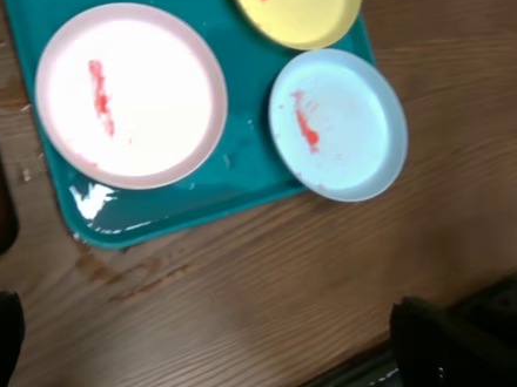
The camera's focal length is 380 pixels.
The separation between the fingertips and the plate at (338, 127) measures 42.1 centimetres.
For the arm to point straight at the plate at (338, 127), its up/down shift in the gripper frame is 8.0 centimetres down.
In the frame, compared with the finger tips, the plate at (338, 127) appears higher.
